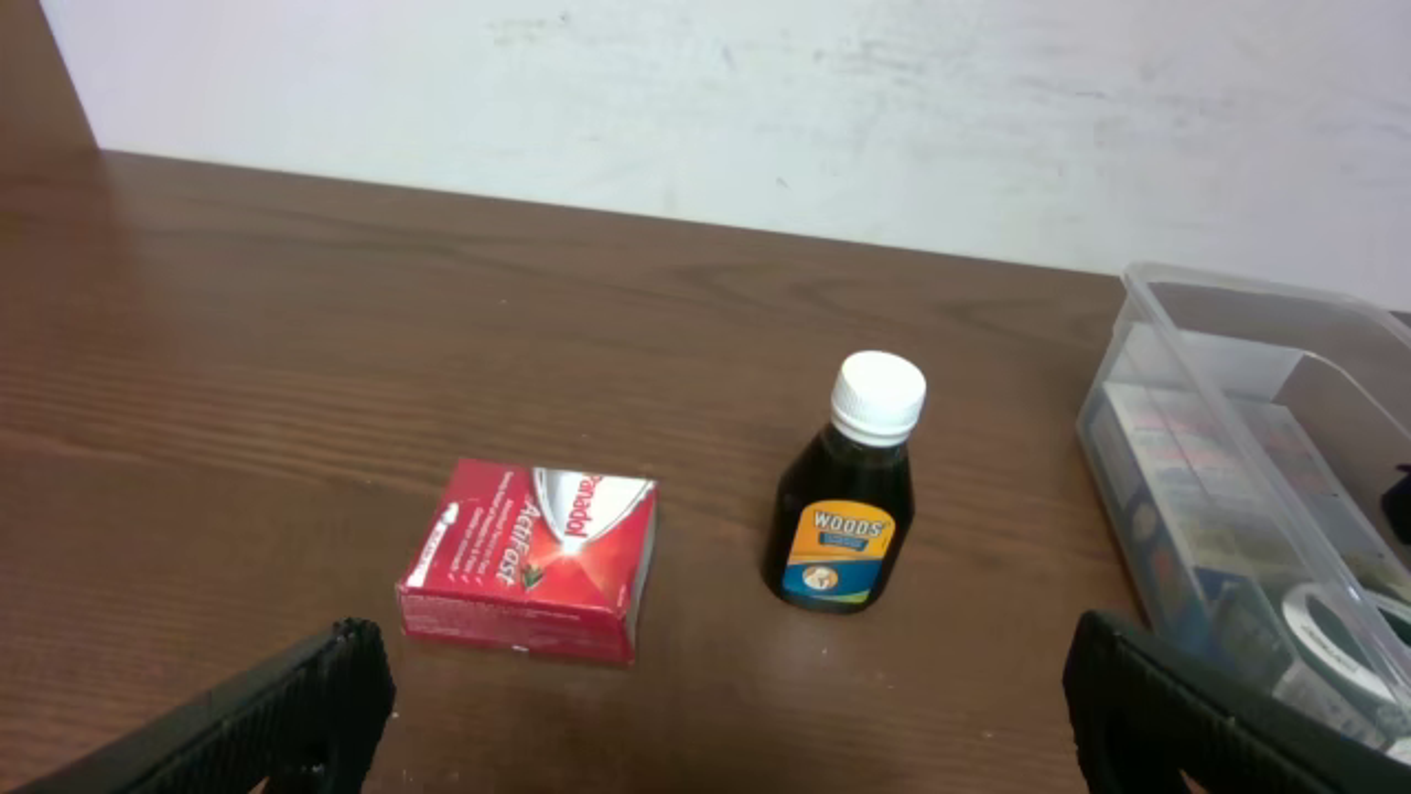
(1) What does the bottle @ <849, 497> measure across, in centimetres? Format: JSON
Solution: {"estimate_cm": 4.6}
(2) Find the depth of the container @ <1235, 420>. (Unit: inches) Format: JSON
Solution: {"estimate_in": 11.1}
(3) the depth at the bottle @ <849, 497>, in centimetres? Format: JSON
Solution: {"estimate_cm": 26.0}
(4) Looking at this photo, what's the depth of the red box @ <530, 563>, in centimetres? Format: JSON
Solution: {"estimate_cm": 26.4}
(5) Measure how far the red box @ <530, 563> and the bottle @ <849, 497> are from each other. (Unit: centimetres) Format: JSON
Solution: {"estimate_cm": 12.0}
